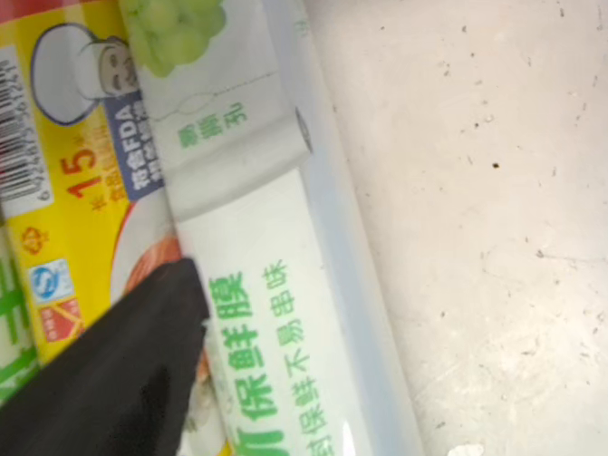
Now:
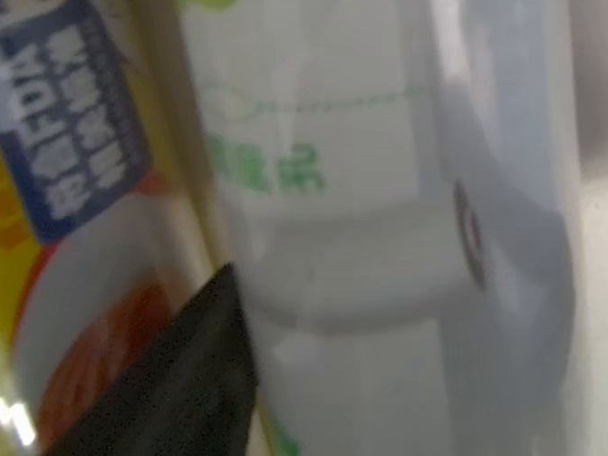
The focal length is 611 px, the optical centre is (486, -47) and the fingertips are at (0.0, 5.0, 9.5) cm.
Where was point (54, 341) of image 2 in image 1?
[132, 254]
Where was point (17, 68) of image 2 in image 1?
[122, 115]
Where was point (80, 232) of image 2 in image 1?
[143, 199]
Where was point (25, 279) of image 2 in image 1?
[122, 218]
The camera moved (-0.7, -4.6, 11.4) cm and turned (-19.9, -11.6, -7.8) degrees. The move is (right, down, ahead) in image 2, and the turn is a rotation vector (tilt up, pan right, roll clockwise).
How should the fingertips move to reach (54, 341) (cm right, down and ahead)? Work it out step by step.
Match in image 1: (132, 254)
Lens distortion: small
With the camera's turn undone = (132, 254) rotated by (19.9, 11.6, 7.8) degrees = (286, -27)
Shift in y = -27 - 341 = -368 px
Pixels from centre = -27 - (-47) = 20 px
Depth = (focal length * move down - pixels from centre * move ahead) / shift = (611 * (-4.6) - 20 * 11.4) / (-368) = (-2810.6 - 228) / (-368) = -3038.6 / (-368) = 8.3 cm
Right of the camera ≈ -5.8 cm
Down from the camera ≈ 4.9 cm
From the fingertips = (right, down, depth) - fingertips = (-5.8, 4.9, 8.3) - (0.0, 5.0, 9.5) = (-5.8, -0.1, -1.2) cm
Between the fingers? no
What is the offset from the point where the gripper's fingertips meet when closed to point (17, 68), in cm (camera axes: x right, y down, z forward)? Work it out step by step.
Match in image 1: (122, 115)
Lens distortion: small
With the camera's turn undone = (122, 115) rotated by (19.9, 11.6, 7.8) degrees = (276, -143)
Shift in x = 276 - 17 = 259 px
Pixels from centre = 276 - 486 = -210 px
Depth = (focal length * move right - pixels from centre * move ahead) / shift = (611 * (-0.7) - (-210) * 11.4) / 259 = (-427.7 - (-2394)) / 259 = 1966.3 / 259 = 7.6 cm
Right of the camera = (x - centre x) * depth / focal length = (17 - 486) * 7.6 / 611 = -5.8 cm
Down from the camera = (y - centre y) * depth / focal length = (68 - (-47)) * 7.6 / 611 = 1.4 cm
From the fingertips = (right, down, depth) - fingertips = (-5.8, 1.4, 7.6) - (0.0, 5.0, 9.5) = (-5.8, -3.6, -1.9) cm
Between the fingers? no
